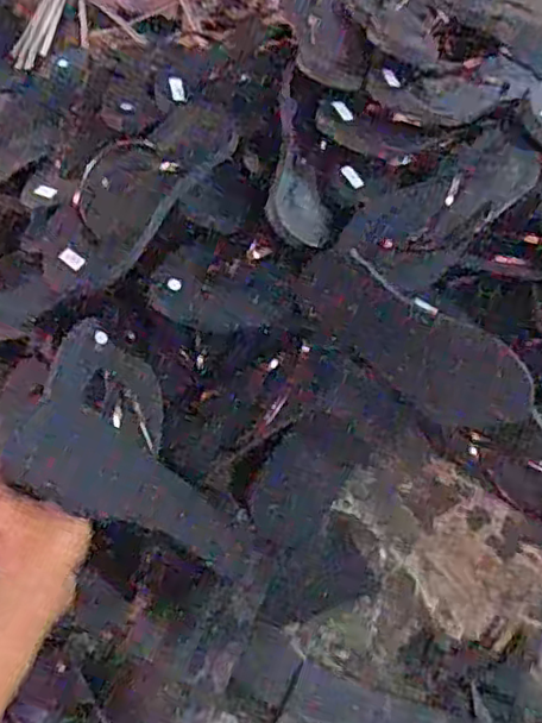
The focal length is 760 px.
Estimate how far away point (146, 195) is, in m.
0.701
